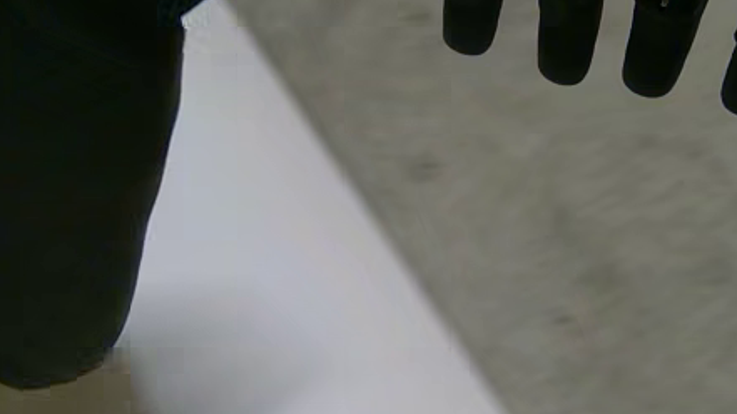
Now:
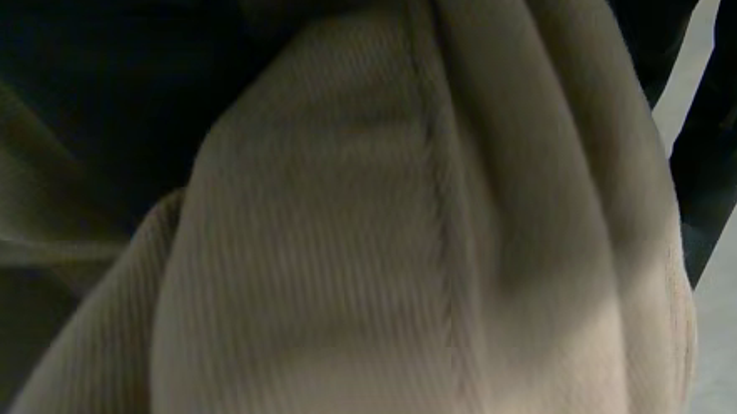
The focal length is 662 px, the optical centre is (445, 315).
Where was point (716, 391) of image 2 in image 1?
[459, 212]
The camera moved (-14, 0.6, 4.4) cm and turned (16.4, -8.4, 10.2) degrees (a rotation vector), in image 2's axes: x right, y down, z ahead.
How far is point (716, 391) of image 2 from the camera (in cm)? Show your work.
Match in image 1: (459, 212)
Lens distortion: small
With the camera's turn undone = (459, 212) rotated by (-16.4, 8.4, -10.2) degrees = (555, 392)
Shift in x = 555 - 716 = -161 px
Pixels from centre = 555 - 445 = 110 px
Depth = (focal length * move right - pixels from centre * move ahead) / shift = (662 * (-14) - 110 * 4.4) / (-161) = (-9268 - 484) / (-161) = -9752 / (-161) = 60.6 cm
